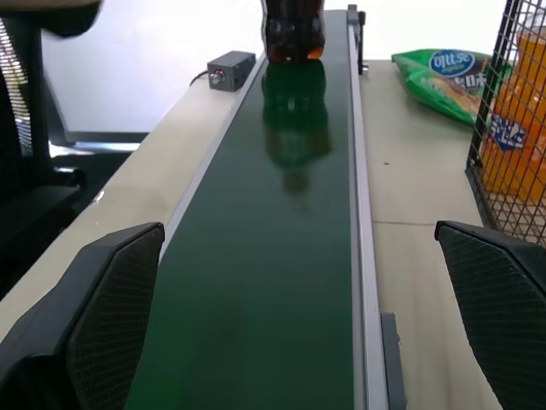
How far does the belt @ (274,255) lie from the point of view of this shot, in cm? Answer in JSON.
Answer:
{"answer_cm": 17.1}
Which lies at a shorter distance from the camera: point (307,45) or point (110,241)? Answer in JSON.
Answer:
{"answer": "point (110,241)"}
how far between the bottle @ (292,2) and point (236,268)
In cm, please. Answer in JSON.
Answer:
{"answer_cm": 27.5}
